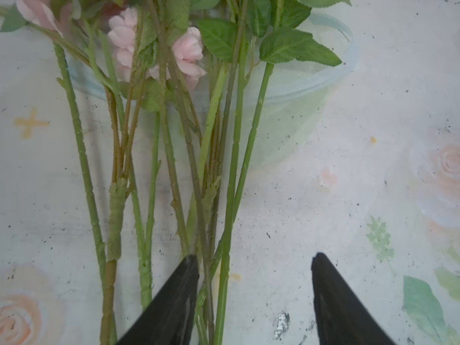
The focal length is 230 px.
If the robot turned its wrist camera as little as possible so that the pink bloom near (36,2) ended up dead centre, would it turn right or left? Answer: Left.
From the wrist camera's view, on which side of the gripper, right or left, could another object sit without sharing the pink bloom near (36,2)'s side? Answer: Right.
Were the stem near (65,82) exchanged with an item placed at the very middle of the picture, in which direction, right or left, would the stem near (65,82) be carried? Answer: Right.
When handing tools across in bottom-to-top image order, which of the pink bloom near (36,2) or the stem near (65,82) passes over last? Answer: The pink bloom.
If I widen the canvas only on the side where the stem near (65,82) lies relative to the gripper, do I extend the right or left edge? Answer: Left.
